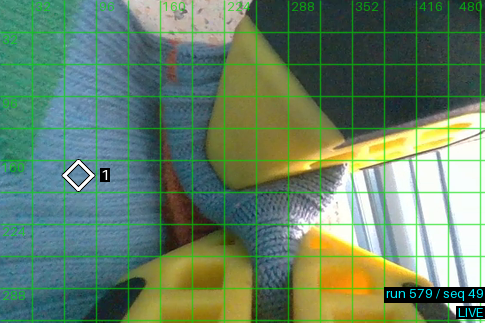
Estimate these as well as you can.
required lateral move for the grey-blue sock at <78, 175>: left
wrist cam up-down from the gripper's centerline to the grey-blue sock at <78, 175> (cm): 2.3 up
